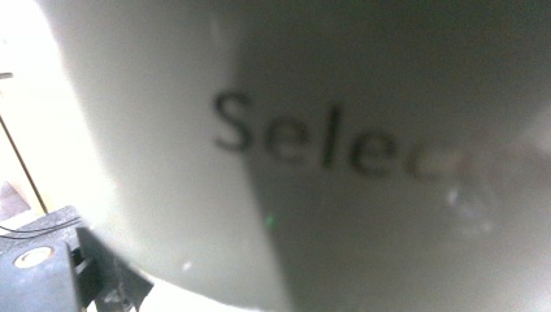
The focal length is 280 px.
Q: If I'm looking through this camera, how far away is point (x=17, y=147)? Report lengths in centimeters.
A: Estimated at 119.1 cm.
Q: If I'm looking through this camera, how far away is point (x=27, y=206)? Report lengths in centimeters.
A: Estimated at 146.1 cm.
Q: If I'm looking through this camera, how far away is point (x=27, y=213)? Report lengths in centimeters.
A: Estimated at 146.9 cm.
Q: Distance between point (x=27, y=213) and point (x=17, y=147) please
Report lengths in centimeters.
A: About 48.4 cm apart.
